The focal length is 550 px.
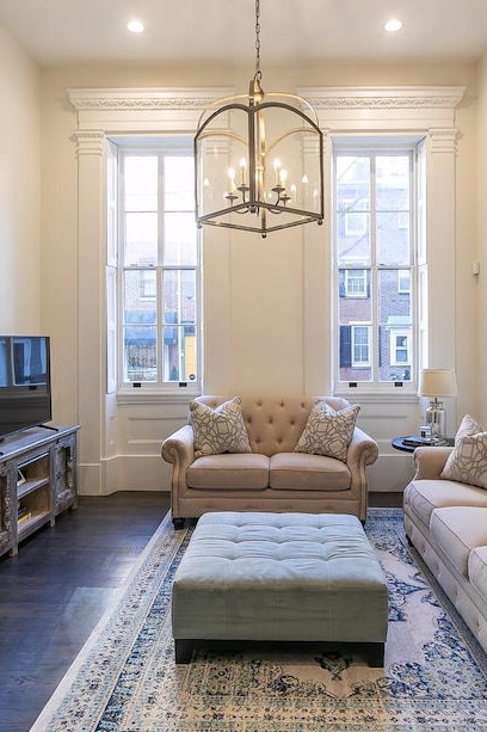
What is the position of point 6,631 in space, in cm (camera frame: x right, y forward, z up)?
(-114, 274, -127)

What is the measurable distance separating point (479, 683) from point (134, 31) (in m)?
4.85

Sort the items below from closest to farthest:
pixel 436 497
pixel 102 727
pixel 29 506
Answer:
pixel 102 727, pixel 436 497, pixel 29 506

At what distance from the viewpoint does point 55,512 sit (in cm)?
431

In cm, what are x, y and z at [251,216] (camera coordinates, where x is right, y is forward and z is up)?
(7, 471, 130)

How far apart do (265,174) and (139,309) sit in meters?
3.01

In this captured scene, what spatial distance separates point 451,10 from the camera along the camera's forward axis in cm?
398

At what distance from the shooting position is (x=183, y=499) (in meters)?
4.08

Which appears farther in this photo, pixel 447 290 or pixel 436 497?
pixel 447 290

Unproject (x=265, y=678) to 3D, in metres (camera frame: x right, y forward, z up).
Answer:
(0.09, 2.32, -1.29)

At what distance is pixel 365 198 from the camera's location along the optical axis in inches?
202

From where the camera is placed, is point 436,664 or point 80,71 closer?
point 436,664

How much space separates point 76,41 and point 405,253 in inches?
135

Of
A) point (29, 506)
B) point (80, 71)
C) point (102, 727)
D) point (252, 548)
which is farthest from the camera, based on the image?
point (80, 71)

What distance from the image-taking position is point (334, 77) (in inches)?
190

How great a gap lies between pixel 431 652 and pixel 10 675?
1.81 m

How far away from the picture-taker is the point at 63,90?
5.00 meters

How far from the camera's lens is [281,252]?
194 inches

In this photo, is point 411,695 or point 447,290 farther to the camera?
point 447,290

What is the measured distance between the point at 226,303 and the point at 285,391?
95 centimetres

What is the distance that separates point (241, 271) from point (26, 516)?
2.63m

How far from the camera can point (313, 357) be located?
4.92m

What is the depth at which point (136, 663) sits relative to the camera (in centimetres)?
245
